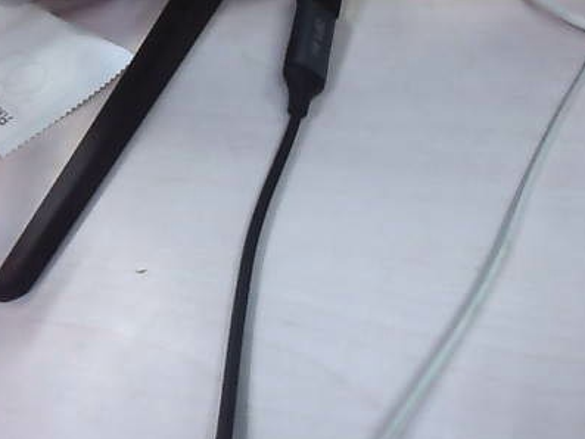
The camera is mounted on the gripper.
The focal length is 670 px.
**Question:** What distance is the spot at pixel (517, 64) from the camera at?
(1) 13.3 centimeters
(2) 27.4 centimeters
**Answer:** 2

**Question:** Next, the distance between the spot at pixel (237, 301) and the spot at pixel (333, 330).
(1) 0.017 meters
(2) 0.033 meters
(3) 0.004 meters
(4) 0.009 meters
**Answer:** 2

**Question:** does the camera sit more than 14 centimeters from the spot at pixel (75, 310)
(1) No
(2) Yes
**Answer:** 2

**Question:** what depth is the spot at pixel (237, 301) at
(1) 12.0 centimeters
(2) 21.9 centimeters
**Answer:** 2

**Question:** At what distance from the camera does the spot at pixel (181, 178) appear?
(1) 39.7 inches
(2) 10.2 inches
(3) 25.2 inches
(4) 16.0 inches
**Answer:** 2

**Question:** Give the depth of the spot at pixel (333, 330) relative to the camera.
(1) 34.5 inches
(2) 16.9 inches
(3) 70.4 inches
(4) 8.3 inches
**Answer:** 4

